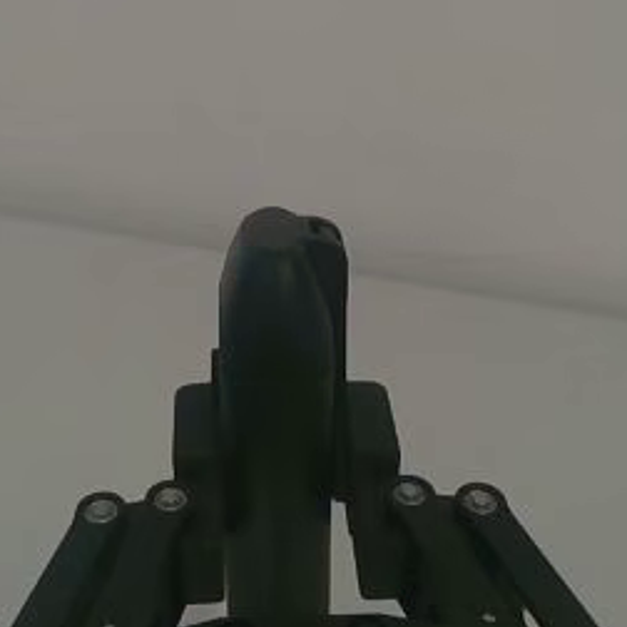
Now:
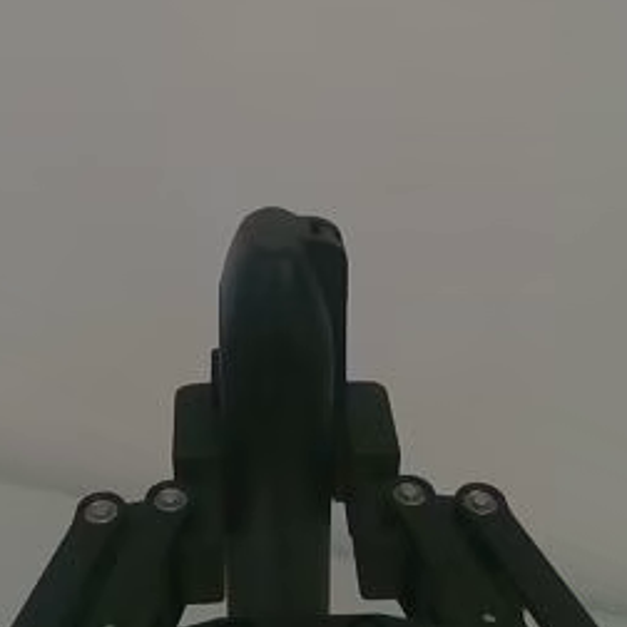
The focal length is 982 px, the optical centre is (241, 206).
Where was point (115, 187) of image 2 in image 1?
out of view
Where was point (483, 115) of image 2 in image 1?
out of view
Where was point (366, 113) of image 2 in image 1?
out of view
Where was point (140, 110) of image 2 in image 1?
out of view
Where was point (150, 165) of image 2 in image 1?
out of view
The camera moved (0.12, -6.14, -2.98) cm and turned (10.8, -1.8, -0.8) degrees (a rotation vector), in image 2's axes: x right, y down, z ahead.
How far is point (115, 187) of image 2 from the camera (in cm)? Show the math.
Match in image 1: out of view, so can't triangulate
Depth ≈ 56.3 cm
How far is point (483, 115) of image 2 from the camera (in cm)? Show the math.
Match in image 1: out of view, so can't triangulate
Depth ≈ 48.5 cm
